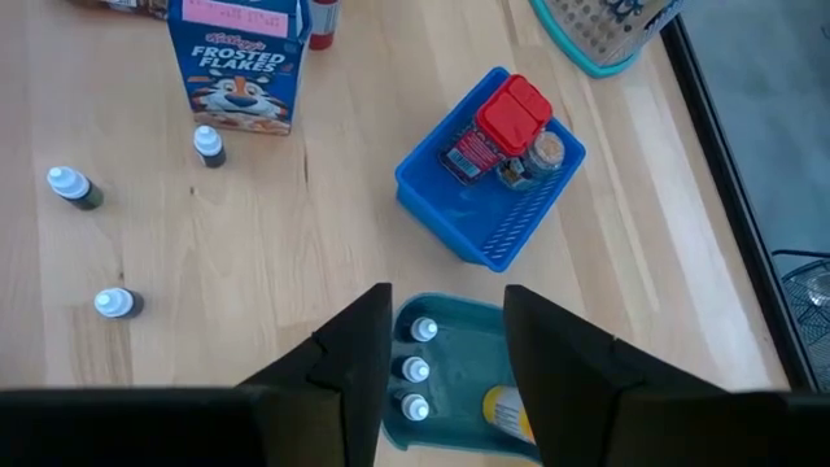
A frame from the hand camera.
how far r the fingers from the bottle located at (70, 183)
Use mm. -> 278 mm
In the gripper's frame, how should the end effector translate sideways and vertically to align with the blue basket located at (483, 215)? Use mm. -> 54 mm right, 68 mm down
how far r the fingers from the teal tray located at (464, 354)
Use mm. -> 262 mm
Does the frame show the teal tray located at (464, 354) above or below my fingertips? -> below
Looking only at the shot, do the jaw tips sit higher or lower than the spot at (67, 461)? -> higher
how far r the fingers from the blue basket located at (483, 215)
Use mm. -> 292 mm
